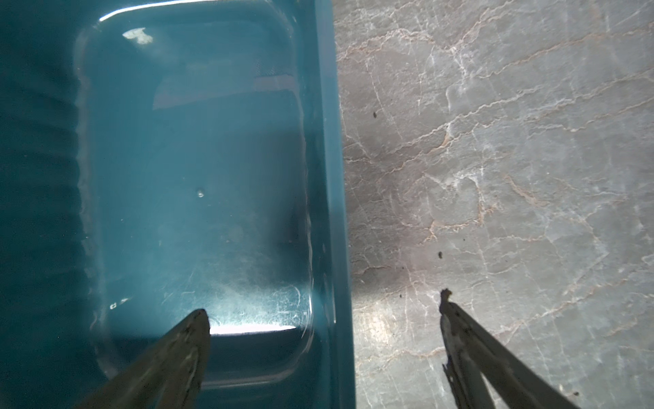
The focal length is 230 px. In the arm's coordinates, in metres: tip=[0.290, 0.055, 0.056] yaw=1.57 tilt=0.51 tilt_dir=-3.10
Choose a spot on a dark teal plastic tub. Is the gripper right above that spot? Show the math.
Dark teal plastic tub: pixel (173, 203)
Going straight down, the gripper lands at: (325, 293)
Gap right in the image ~ -0.095 m
Gap up in the image ~ 0.050 m
Image right, in the arm's axes = (cos(yaw), sin(yaw)) = (cos(1.57), sin(1.57)) = (0.001, 1.000)
Image up, in the arm's axes = (-sin(yaw), cos(yaw)) = (-1.000, 0.001)
Move = gap right * image right + gap up * image up = -0.095 * (0.001, 1.000) + 0.050 * (-1.000, 0.001) = (-0.050, -0.095) m
New position = tip + move = (0.290, 0.055) + (-0.050, -0.095) = (0.240, -0.040) m
Distance to move = sqrt((-0.050)**2 + (-0.095)**2) = 0.107 m
Lined up (within 0.02 m)? 0.107 >= 0.02, so no
